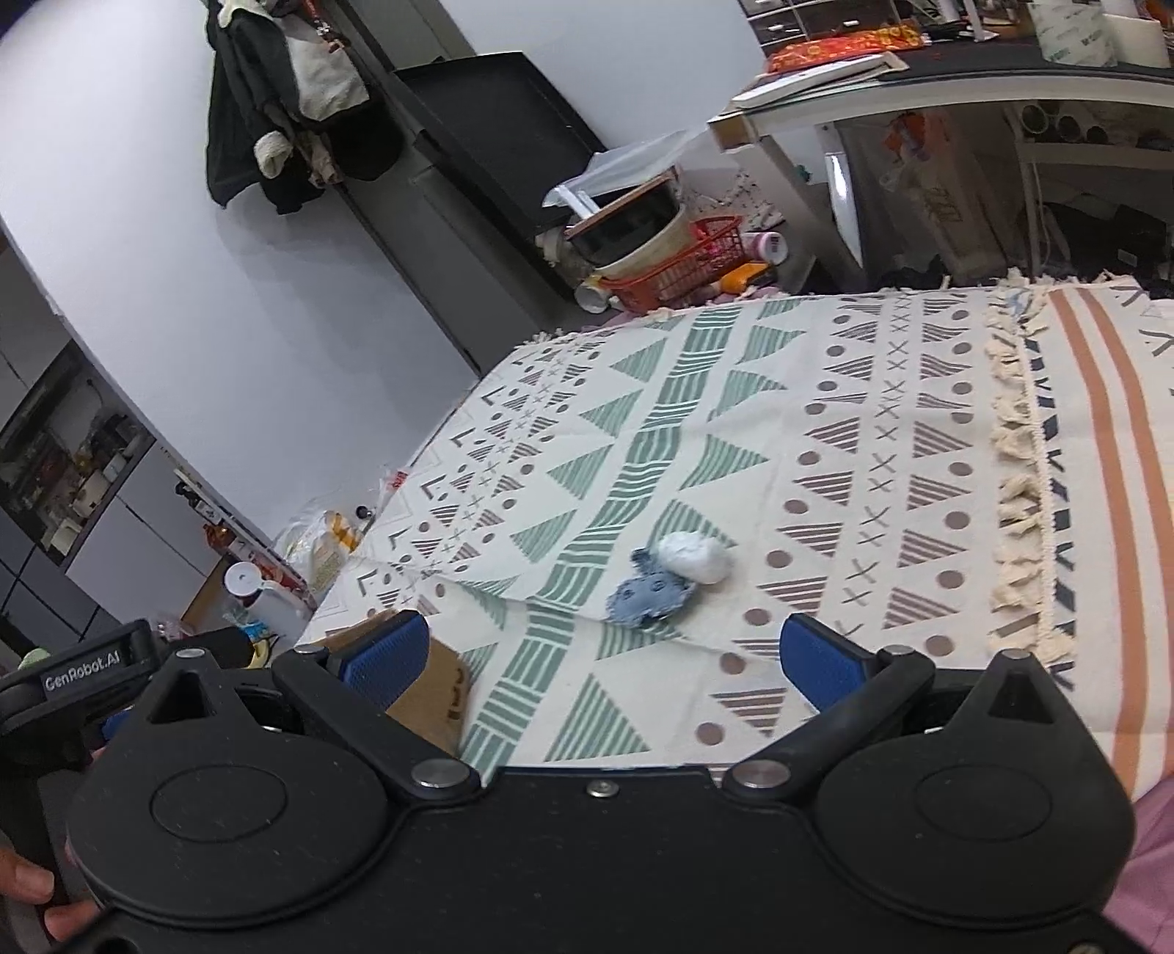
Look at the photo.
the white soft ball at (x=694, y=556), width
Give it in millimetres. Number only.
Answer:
31
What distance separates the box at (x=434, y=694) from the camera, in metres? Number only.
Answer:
0.387
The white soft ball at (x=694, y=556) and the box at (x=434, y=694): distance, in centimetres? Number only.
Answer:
22.5
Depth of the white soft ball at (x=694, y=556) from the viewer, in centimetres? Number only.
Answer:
35.0
